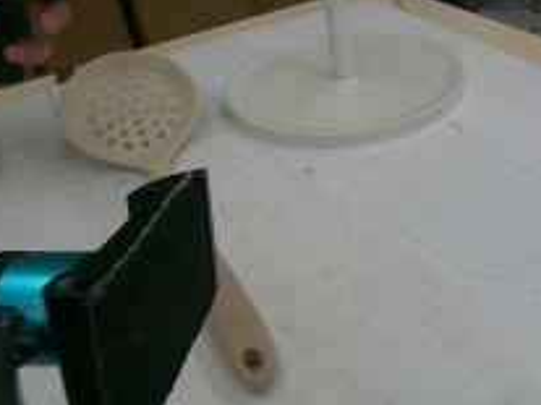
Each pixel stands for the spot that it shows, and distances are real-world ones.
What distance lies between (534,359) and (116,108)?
14.43 inches

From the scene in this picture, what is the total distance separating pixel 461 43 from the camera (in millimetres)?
541

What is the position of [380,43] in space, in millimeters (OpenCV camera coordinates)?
(107, -156, 540)

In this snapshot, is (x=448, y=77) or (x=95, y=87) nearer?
(x=448, y=77)

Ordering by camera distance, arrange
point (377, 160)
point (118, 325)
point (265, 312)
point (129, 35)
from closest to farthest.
1. point (118, 325)
2. point (265, 312)
3. point (377, 160)
4. point (129, 35)

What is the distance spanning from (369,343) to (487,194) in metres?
0.136

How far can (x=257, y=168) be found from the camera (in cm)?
41.7

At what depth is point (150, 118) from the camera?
46.8 cm

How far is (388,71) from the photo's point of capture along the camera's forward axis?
487 millimetres

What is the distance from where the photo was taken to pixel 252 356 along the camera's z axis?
10.44 inches

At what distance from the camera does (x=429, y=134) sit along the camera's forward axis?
1.355ft

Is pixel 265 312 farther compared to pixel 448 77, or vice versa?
pixel 448 77

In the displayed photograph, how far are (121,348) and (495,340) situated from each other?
0.731 ft

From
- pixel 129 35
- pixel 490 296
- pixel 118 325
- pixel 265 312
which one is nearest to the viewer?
pixel 118 325

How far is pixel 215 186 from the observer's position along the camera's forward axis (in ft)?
1.340

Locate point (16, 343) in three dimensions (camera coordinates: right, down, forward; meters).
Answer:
(-0.030, 0.017, 0.075)

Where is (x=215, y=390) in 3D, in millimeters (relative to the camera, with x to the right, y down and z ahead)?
(-23, 85, 269)

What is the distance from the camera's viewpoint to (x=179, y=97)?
1.554 ft

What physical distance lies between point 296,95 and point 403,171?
0.450ft

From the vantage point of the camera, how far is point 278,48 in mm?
574

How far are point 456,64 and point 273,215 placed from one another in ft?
0.774

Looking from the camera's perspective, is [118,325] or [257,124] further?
[257,124]

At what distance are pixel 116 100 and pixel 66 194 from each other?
0.092 m
